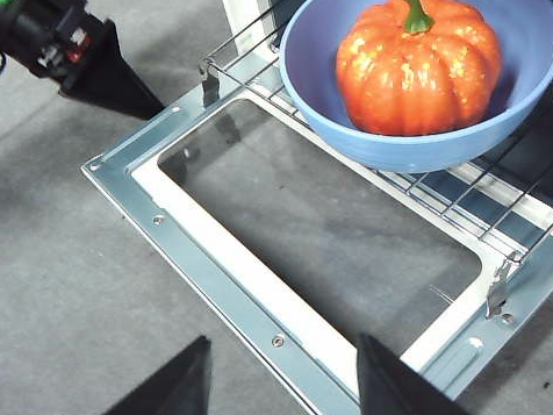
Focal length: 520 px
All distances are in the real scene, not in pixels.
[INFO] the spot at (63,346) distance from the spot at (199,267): 116 millimeters
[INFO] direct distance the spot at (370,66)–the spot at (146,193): 179 millimeters
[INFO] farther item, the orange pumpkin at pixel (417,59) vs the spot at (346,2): The spot at (346,2)
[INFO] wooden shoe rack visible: No
